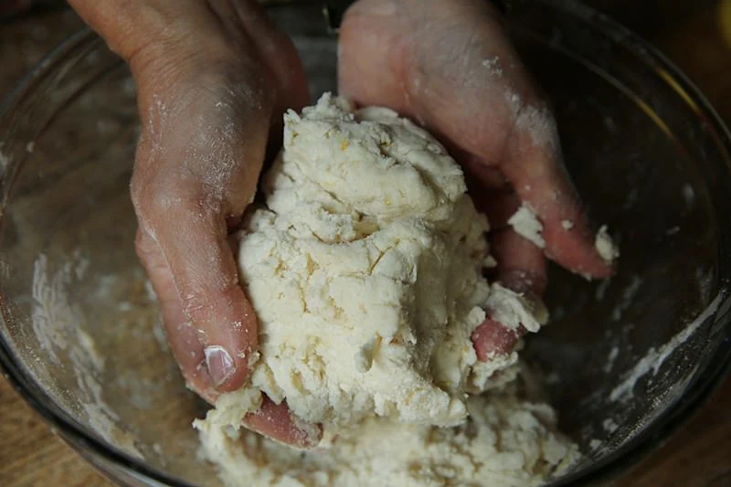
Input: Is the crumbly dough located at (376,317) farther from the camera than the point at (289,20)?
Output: no
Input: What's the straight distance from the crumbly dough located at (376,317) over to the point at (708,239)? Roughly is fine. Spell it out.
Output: sixteen centimetres
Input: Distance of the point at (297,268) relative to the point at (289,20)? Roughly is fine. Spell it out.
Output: nineteen centimetres
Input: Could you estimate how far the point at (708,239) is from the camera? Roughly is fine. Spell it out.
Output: forty-nine centimetres
